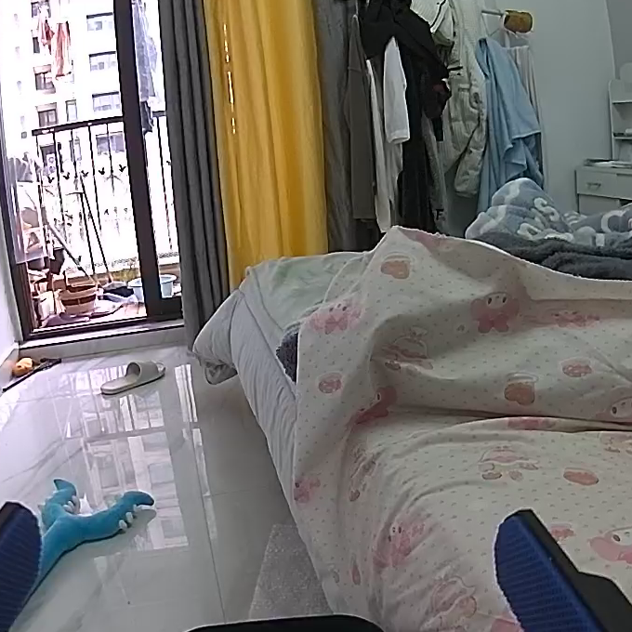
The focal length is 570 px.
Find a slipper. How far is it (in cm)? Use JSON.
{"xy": [135, 375], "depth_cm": 198.1}
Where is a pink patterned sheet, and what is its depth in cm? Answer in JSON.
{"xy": [593, 440], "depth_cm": 46.4}
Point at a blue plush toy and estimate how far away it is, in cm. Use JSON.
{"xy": [82, 525], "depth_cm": 109.8}
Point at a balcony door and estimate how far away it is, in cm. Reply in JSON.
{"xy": [82, 105], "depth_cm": 287.8}
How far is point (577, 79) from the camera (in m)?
2.289
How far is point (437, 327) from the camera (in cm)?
55.5
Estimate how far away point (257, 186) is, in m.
2.079
